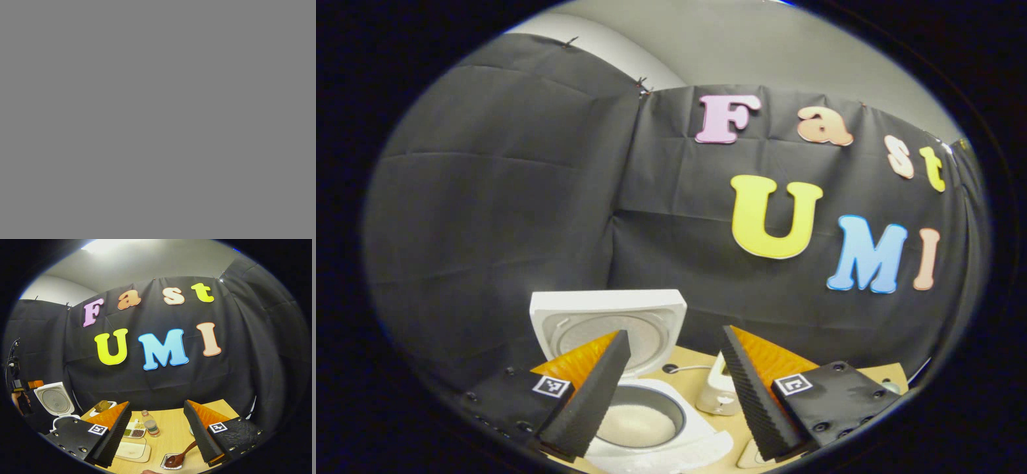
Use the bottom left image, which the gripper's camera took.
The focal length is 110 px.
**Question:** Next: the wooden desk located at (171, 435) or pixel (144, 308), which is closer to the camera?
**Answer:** the wooden desk located at (171, 435)

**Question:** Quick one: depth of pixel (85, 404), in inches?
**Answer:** 31.0 in

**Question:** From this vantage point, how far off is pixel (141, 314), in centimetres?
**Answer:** 79.9 cm

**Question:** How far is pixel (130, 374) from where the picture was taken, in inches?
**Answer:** 31.1 in

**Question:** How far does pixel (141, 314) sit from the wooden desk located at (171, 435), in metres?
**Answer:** 0.952 m

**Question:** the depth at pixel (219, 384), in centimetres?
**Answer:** 69.5 cm

